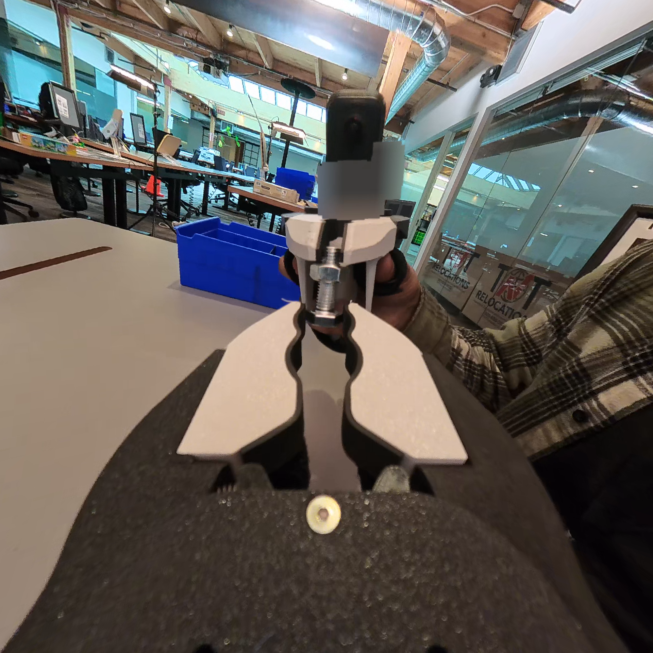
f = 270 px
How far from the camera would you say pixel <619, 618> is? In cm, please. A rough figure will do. around 20 cm
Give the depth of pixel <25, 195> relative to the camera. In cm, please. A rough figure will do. around 306 cm
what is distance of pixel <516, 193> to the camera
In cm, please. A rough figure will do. around 303 cm
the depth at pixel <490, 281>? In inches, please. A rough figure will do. around 117 in
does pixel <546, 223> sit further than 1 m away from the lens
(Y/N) Y
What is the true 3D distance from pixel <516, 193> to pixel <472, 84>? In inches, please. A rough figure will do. around 79 in
